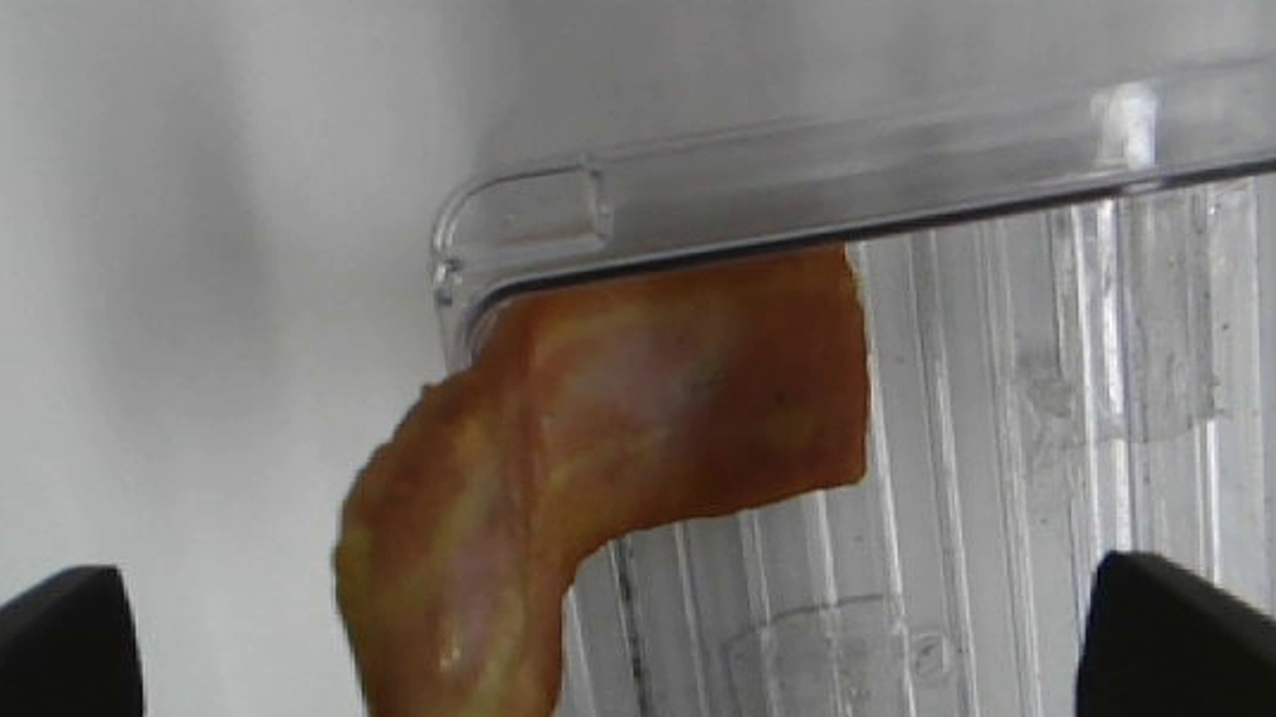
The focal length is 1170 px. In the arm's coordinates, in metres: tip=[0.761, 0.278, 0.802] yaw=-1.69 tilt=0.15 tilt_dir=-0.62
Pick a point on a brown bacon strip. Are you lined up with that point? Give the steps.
Brown bacon strip: at (643, 398)
Going straight down, the gripper lands at: (575, 457)
Error right in the picture ≈ 0.011 m
Error up in the picture ≈ 0.006 m
Picture right, in the arm's axes = (cos(yaw), sin(yaw)) = (cos(-1.69), sin(-1.69)) = (-0.119, -0.993)
Picture up, in the arm's axes = (-sin(yaw), cos(yaw)) = (0.993, -0.119)
Move = error right × picture right + error up × picture up = 0.011 × (-0.119, -0.993) + 0.006 × (0.993, -0.119) = (0.005, -0.012) m
New position = tip + move = (0.761, 0.278) + (0.005, -0.012) = (0.766, 0.266) m
Distance to move = √(0.005² + (-0.012)²) = 0.013 m
Lined up (within 0.02 m)? 0.013 < 0.02, so yes
